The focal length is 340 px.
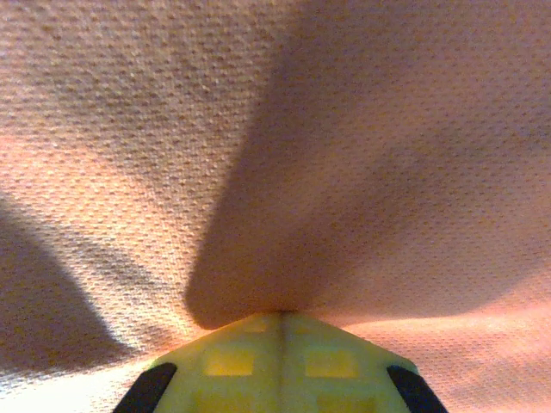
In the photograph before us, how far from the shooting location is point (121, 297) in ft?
0.260

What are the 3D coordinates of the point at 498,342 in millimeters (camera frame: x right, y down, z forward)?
(68, 42, 100)

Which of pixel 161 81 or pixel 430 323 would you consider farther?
pixel 430 323

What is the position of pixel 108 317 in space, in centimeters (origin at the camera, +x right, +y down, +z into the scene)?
(-4.1, 2.7, 8.1)

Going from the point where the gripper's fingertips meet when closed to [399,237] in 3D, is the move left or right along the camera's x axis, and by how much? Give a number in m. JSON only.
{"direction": "right", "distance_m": 0.028}

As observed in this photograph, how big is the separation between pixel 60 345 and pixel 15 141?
0.051 metres

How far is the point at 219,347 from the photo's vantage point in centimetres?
7.0

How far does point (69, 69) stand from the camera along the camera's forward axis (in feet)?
0.198

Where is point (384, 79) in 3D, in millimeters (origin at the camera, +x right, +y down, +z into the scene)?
(22, -25, 67)

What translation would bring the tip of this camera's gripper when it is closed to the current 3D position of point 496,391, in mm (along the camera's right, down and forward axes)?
(70, 26, 14)

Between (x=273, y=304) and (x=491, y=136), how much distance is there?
0.210 ft

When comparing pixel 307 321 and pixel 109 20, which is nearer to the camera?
pixel 109 20

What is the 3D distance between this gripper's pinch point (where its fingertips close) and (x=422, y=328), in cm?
4.1

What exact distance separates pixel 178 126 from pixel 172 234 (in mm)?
24

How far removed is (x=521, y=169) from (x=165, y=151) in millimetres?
80

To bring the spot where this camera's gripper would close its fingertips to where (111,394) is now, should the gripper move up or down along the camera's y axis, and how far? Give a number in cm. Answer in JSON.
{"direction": "down", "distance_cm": 1.7}

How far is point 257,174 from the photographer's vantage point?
0.072 metres

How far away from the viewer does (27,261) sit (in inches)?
2.87

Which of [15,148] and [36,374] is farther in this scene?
[36,374]

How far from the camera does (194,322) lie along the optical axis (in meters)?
0.085

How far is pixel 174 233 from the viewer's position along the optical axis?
7.4cm

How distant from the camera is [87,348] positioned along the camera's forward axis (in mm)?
84

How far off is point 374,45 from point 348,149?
0.021 metres

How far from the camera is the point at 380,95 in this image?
0.224 ft
